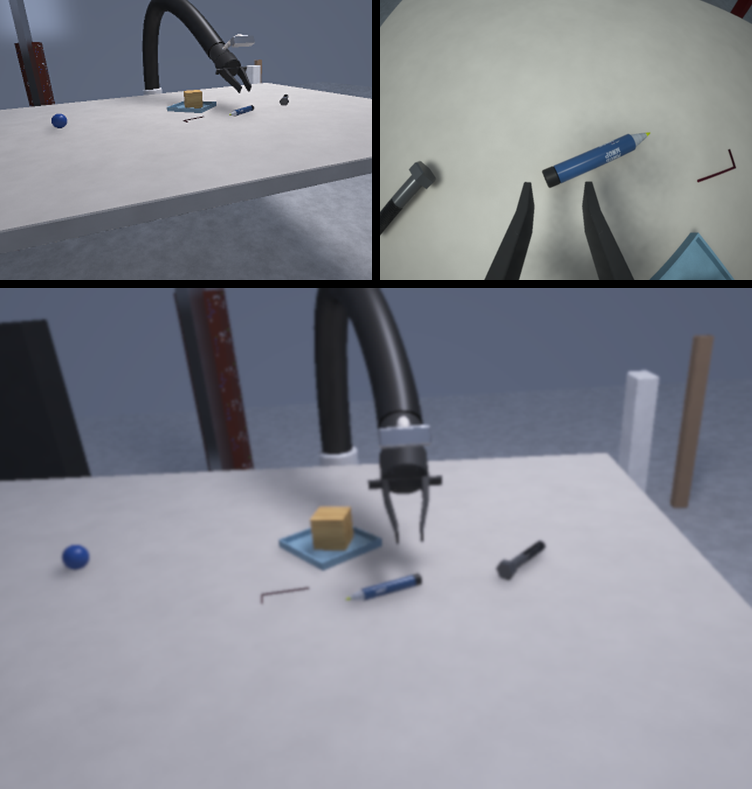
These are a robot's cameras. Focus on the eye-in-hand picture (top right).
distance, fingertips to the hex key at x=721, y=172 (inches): 7.4
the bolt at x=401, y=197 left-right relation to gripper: left
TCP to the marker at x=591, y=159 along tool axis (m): 0.053
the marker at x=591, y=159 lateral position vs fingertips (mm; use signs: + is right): +28
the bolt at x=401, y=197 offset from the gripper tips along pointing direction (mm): 16
